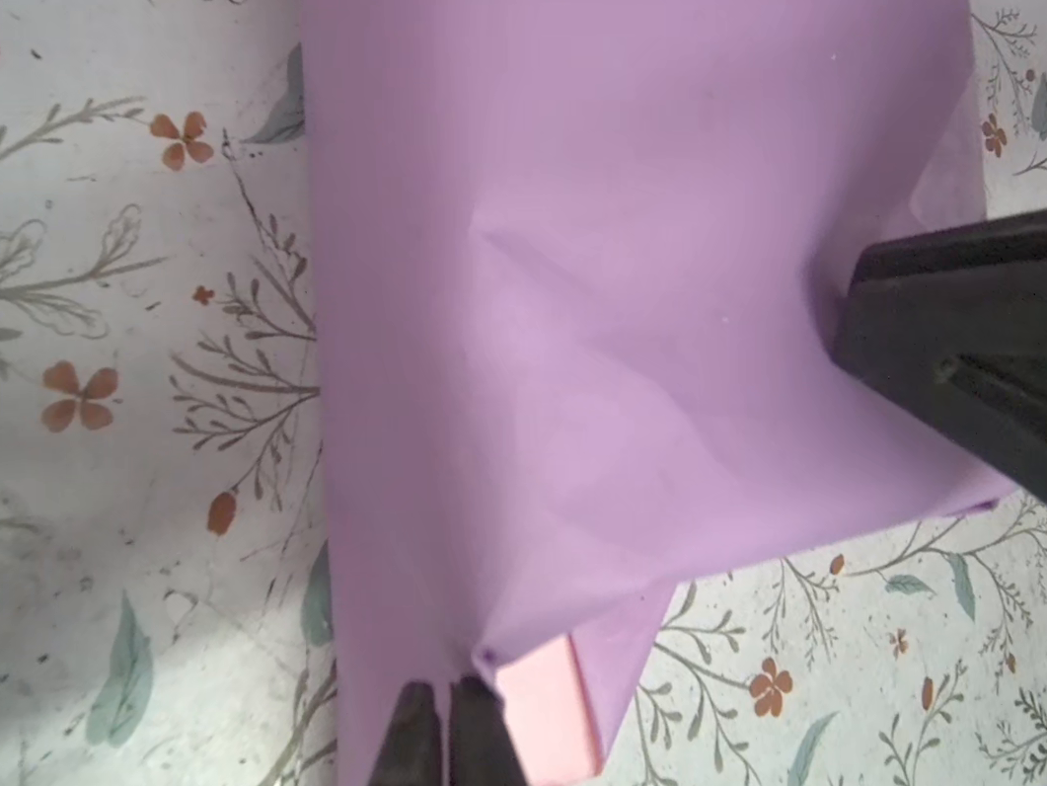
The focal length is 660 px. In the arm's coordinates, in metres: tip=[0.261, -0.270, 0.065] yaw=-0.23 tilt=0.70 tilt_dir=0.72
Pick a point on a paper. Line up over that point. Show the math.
Paper: pixel (587, 163)
Where the gripper would land: (331, 608)
Offset right in the image ≈ 0.015 m
Offset up in the image ≈ 0.074 m
Image right, in the arm's axes = (cos(yaw), sin(yaw)) = (cos(-0.23), sin(-0.23)) = (0.974, -0.228)
Image up, in the arm's axes = (-sin(yaw), cos(yaw)) = (0.228, 0.974)
Move = offset right × image right + offset up × image up = 0.015 × (0.974, -0.228) + 0.074 × (0.228, 0.974) = (0.031, 0.069) m
New position = tip + move = (0.261, -0.270) + (0.031, 0.069) = (0.292, -0.201) m
Length of the move = √(0.031² + 0.069²) = 0.076 m
Lined up to begin with (within 0.02 m)? 0.076 ≥ 0.02, so no
